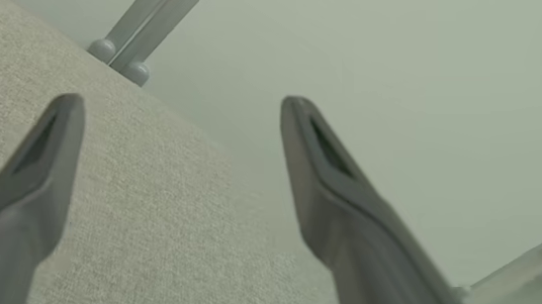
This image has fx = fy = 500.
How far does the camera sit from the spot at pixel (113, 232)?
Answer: 293 mm
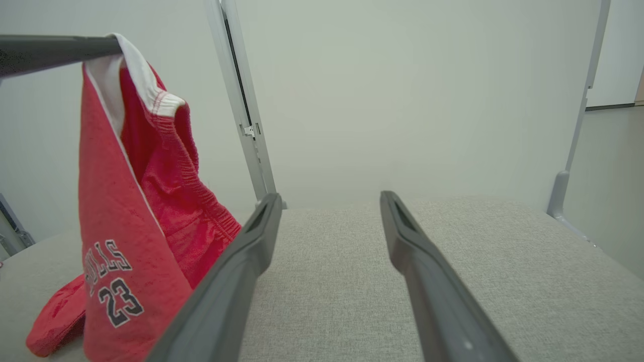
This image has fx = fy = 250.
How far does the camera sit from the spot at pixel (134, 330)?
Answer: 184 mm
